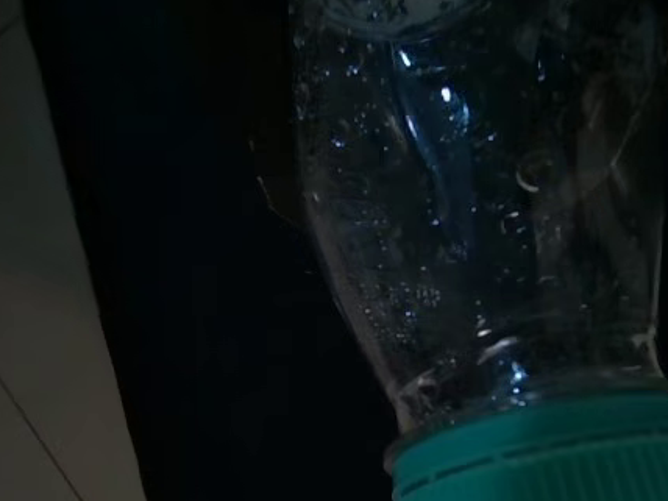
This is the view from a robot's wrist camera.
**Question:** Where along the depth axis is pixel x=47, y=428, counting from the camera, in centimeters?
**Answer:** 87.4cm.

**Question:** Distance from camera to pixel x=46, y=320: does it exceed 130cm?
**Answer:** No.

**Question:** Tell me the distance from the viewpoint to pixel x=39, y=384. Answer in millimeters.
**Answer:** 871mm.

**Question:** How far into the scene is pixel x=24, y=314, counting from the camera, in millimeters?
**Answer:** 870mm.

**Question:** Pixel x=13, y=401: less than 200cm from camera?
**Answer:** Yes.

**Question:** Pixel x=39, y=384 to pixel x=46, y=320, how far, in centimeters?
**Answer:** 9.3cm.

